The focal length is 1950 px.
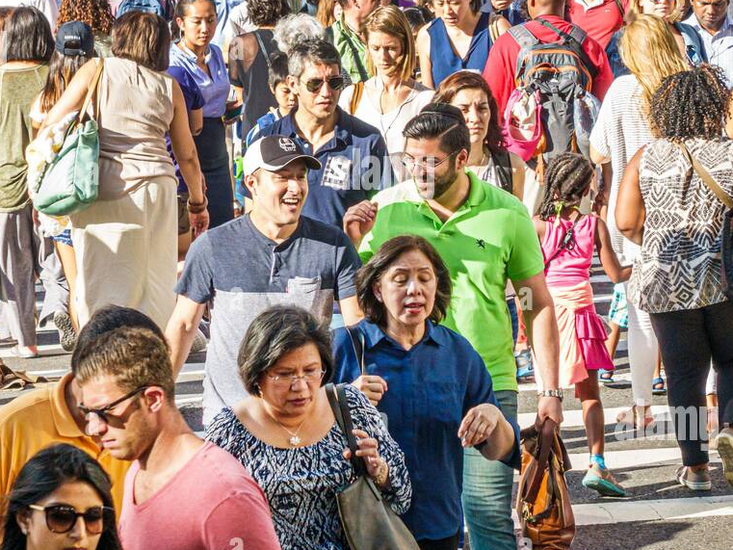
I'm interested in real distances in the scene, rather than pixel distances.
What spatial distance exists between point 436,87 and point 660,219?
3129 millimetres

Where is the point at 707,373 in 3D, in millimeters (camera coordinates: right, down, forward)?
(1428, 411, 8183)

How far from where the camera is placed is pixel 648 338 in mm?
8963

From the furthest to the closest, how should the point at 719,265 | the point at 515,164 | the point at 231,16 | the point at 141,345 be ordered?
the point at 231,16
the point at 515,164
the point at 719,265
the point at 141,345

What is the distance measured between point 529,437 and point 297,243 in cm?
105

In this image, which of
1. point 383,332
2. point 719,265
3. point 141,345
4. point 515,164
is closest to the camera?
point 141,345

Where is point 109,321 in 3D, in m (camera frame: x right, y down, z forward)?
(-0.67, 0.12, 5.08)

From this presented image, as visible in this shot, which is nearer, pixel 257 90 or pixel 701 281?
pixel 701 281

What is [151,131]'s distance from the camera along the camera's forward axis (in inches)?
354

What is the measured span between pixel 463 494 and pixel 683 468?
2299 millimetres

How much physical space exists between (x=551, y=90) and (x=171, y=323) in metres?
3.81

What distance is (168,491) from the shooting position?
474 centimetres

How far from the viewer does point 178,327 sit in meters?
6.76

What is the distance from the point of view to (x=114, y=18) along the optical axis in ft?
37.8

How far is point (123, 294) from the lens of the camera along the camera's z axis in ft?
29.9

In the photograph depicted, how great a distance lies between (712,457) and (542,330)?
2319 millimetres

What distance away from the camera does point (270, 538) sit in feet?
15.3

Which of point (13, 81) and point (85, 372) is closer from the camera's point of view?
point (85, 372)

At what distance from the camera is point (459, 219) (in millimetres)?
6944

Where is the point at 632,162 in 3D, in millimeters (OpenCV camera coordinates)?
(1100, -466, 8067)

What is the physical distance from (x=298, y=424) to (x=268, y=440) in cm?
10

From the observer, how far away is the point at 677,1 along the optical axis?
11.6 meters
